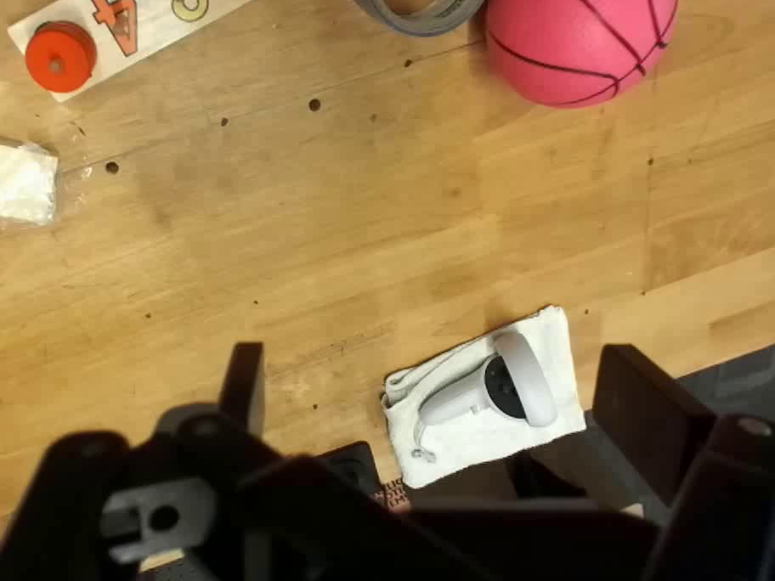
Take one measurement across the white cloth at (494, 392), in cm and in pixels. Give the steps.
True size ≈ 21.5 cm
Endpoints: (388, 430), (573, 365)
Size in pixels = √((573 - 388)² + (430 - 365)²) = 196 px
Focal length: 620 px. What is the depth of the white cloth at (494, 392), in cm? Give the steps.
Distance = focal length · true size / size in pixels = 620 · 21.5 / 196 = 68.0 cm
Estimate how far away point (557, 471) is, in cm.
108.8
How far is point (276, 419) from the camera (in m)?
0.631
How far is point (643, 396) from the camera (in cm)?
13.9
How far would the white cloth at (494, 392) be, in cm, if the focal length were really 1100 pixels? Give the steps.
Distance = focal length · true size / size in pixels = 1100 · 21.5 / 196 = 120.7 cm
